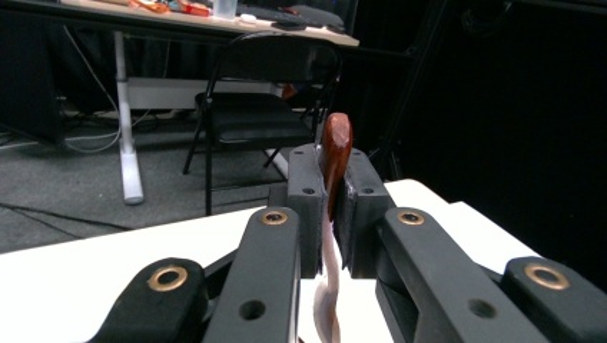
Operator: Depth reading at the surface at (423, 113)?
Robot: The surface at (423, 113) is at a depth of 1.29 m.
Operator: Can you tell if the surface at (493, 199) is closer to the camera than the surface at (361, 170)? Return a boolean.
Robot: false
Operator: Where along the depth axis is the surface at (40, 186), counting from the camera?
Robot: The surface at (40, 186) sits 1.21 m from the camera.
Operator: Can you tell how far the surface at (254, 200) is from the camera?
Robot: The z-distance from the camera to the surface at (254, 200) is 1.40 m.
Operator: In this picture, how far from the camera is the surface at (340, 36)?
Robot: The surface at (340, 36) is at a depth of 1.25 m.
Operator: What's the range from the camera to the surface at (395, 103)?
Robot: The surface at (395, 103) is at a depth of 1.26 m.
